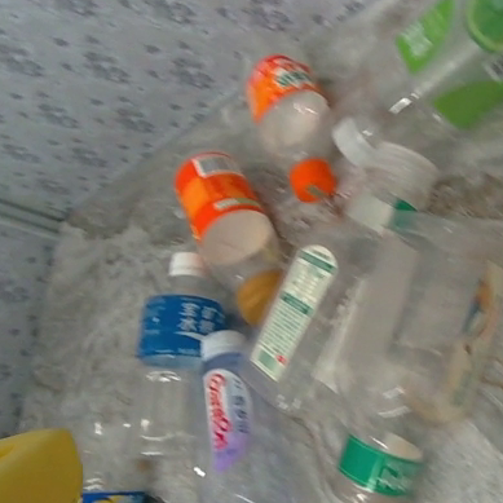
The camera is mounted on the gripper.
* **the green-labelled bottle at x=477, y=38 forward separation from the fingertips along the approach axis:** 21 centimetres.
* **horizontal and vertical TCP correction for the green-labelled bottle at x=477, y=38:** Right 8 centimetres, then up 6 centimetres.
